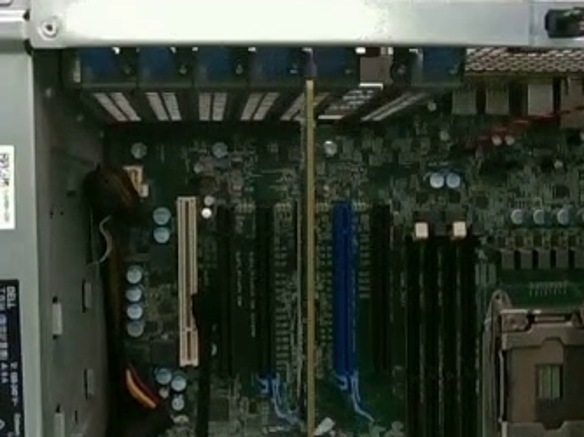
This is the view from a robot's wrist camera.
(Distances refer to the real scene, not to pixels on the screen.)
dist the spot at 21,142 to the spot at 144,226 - 15.1 cm.
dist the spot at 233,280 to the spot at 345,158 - 8.8 cm.
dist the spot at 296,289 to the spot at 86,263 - 11.4 cm.
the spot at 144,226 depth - 35.7 cm.
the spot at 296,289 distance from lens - 36.7 cm.
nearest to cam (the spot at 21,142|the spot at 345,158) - The spot at 21,142.
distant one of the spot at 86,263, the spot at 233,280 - The spot at 233,280.
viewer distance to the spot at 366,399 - 37.1 cm.
